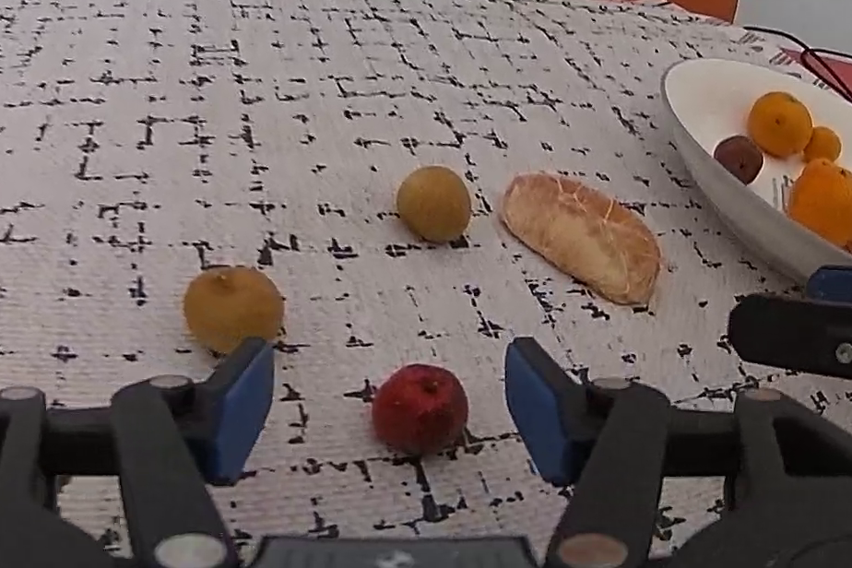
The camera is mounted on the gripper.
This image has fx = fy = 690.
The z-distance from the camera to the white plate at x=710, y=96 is 35 cm.
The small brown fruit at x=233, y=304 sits 18 cm from the camera.
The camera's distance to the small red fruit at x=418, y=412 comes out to 17 cm.
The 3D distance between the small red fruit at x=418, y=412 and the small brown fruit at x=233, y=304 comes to 6 cm.
